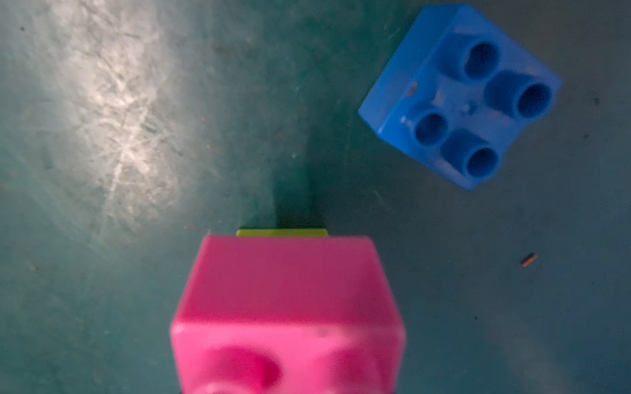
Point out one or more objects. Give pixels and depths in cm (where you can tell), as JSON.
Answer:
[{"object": "pink brick", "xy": [286, 295]}, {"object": "blue brick", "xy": [459, 95], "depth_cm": 7.6}]

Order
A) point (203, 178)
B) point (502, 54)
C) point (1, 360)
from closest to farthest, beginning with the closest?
point (502, 54) < point (203, 178) < point (1, 360)

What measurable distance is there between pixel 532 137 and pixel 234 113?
0.309ft

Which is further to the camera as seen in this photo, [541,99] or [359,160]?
[359,160]

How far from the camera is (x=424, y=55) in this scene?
72mm

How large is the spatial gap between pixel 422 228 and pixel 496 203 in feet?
0.09

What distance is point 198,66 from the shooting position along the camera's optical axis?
0.08 meters

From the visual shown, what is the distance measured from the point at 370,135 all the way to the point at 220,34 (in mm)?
51

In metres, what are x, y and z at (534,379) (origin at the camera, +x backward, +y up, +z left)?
(-0.168, -0.082, -0.104)

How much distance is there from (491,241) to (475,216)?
14 mm

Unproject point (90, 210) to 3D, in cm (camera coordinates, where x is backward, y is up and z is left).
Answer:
(-9.3, -0.4, 7.5)

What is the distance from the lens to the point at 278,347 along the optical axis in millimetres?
54

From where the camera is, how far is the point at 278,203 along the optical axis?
10.3cm

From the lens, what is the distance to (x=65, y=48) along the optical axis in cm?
7.2

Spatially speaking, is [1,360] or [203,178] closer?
[203,178]

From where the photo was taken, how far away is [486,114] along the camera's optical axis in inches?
3.11

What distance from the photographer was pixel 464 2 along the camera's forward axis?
3.33 inches

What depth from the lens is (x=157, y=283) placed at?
0.360 ft
